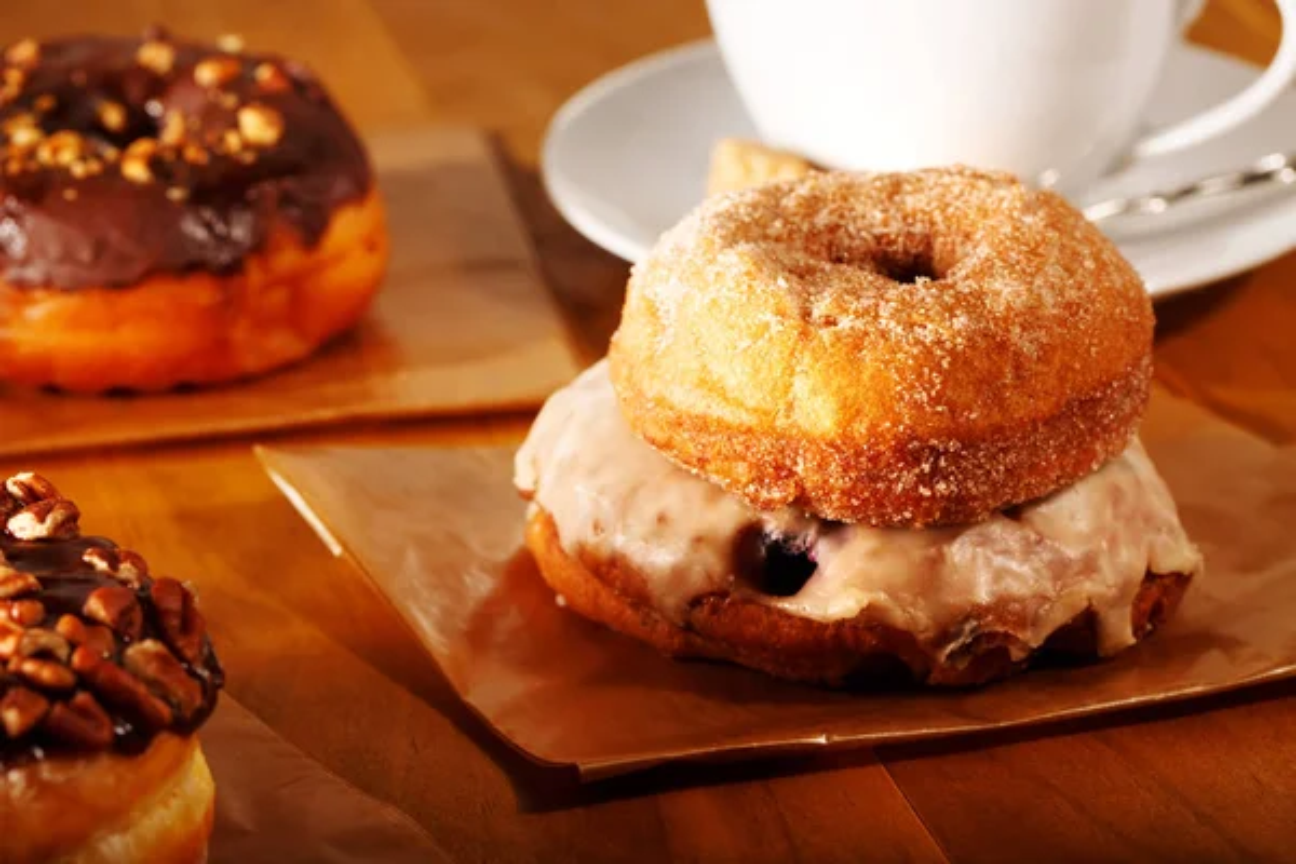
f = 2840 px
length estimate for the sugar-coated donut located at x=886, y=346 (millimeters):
82
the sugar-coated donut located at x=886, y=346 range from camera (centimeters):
42.6
